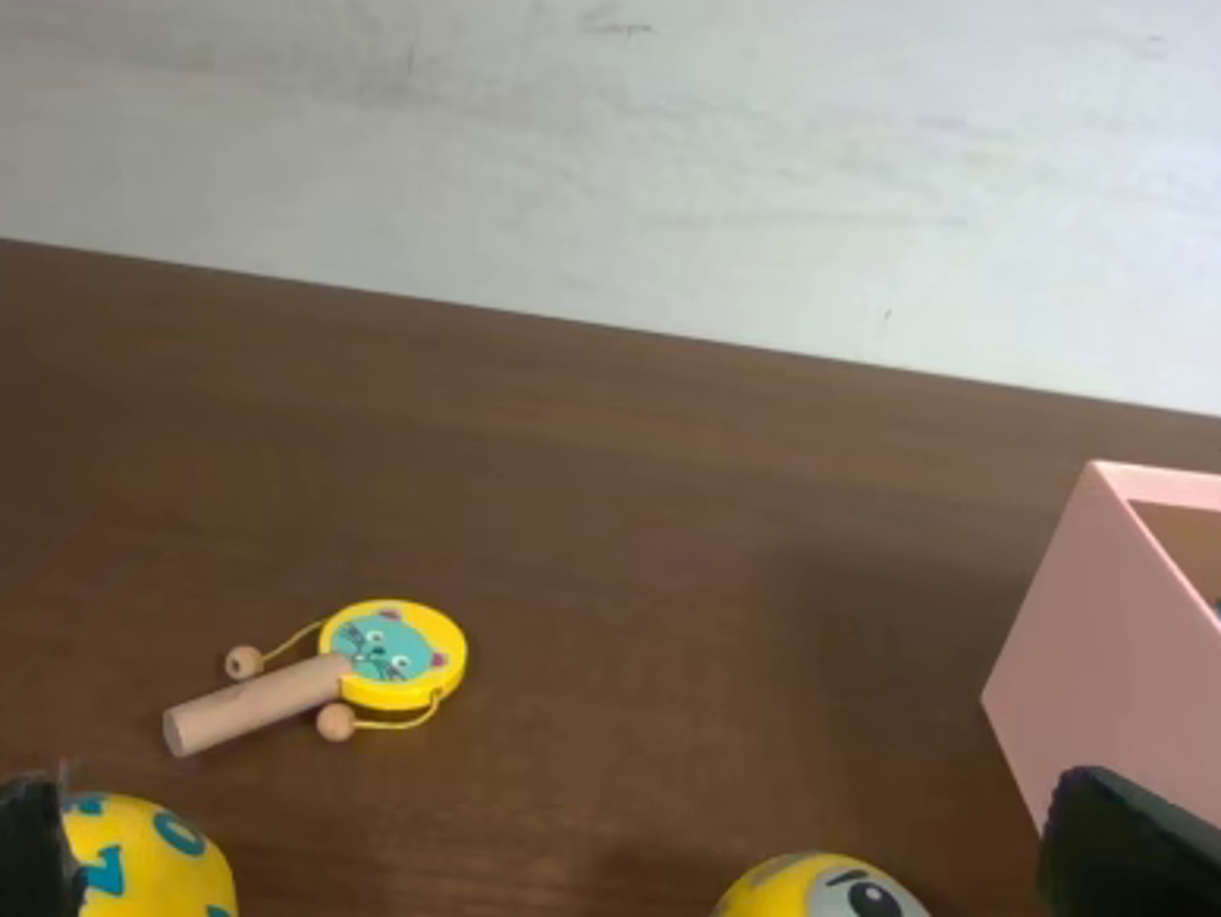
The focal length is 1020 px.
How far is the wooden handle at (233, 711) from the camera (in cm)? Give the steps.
True span ≈ 5.6 cm
Endpoints: (168, 735), (345, 671)
Span in the image = √((345 − 168)² + (735 − 671)²) = 188 px
Depth = focal length × true span / span in the image = 1020 × 5.6 / 188 = 30.4 cm
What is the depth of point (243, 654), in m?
0.332
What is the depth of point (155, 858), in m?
0.220
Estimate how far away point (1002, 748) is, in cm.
35.4
